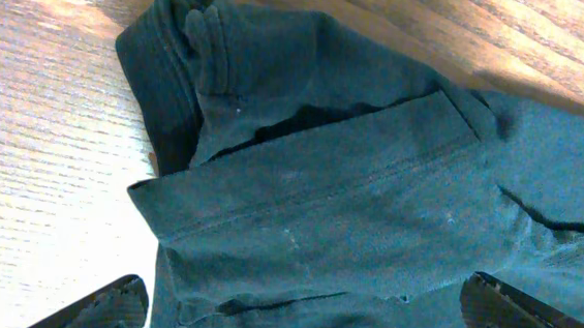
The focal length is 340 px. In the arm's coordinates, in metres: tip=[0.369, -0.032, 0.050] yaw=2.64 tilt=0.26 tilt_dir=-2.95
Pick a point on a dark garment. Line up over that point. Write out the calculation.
Dark garment: at (379, 181)
Spot straight below the gripper: (282, 228)
Offset right in the image ~ 0.040 m
Offset up in the image ~ 0.016 m
Image right, in the arm's axes = (cos(yaw), sin(yaw)) = (cos(2.64), sin(2.64)) = (-0.877, 0.481)
Image up, in the arm's axes = (-sin(yaw), cos(yaw)) = (-0.481, -0.877)
Move = offset right * image right + offset up * image up = 0.040 * (-0.877, 0.481) + 0.016 * (-0.481, -0.877) = (-0.043, 0.005) m
Target = tip + move = (0.369, -0.032) + (-0.043, 0.005) = (0.326, -0.027) m
Length of the move = sqrt((-0.043)**2 + 0.005**2) = 0.043 m
Lined up before moving (within 0.02 m)? 0.043 >= 0.02, so no
